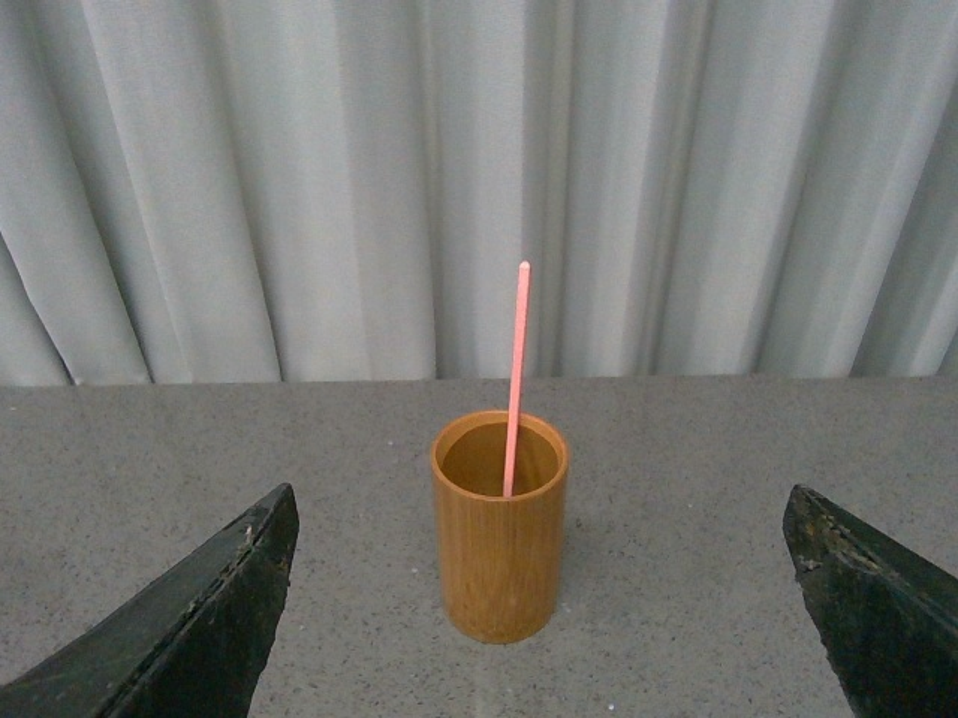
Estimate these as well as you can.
Question: Distance from the end of the fingers to the cup @ (500, 545), please.
a: 0.240 meters
b: 0.449 meters
Answer: a

